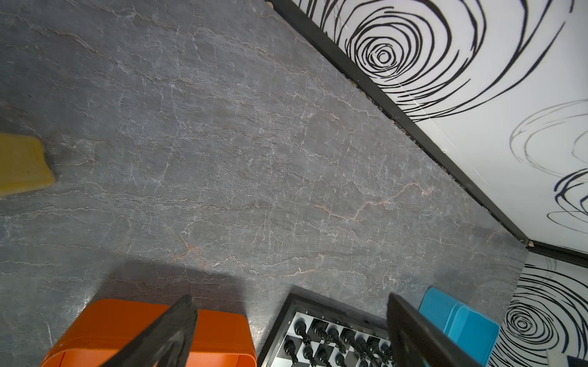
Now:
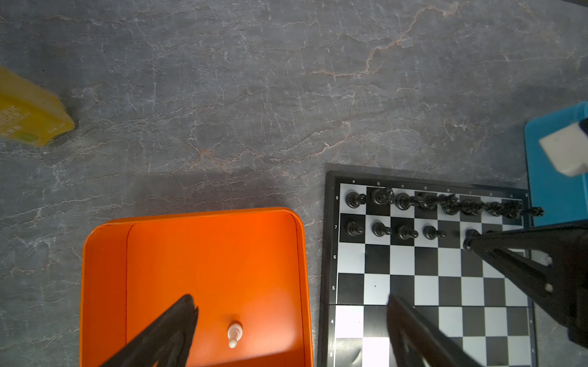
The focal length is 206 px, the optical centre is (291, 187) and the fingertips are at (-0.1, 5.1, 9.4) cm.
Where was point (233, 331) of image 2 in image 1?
out of view
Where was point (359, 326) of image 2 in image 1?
out of view
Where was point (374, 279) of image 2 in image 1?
out of view
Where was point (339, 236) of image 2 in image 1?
[278, 352]
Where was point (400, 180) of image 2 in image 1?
[337, 318]
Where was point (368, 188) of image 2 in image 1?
[314, 319]
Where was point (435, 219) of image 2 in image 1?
[346, 351]
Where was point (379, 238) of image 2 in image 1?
[305, 359]
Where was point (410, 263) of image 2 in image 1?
out of view
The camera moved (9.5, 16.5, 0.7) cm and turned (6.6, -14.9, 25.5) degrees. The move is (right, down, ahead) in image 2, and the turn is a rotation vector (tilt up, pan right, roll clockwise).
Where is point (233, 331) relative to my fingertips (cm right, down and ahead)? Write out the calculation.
Match in image 1: out of view, so can't triangulate
Depth ~ 21.7 cm
Right of the camera ~ -6.1 cm
Down from the camera ~ 14.3 cm
From the fingertips = (right, down, depth) - fingertips = (-6.1, 14.3, 21.7) - (-0.1, 5.1, 9.4) = (-6.0, 9.2, 12.3) cm
Between the fingers? no
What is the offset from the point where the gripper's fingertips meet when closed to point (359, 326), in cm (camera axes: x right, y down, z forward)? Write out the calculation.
Match in image 1: out of view, so can't triangulate
Depth ~ 23.1 cm
Right of the camera ~ 7.6 cm
Down from the camera ~ 14.7 cm
From the fingertips = (right, down, depth) - fingertips = (7.6, 14.7, 23.1) - (-0.1, 5.1, 9.4) = (7.7, 9.6, 13.7) cm
Between the fingers? no
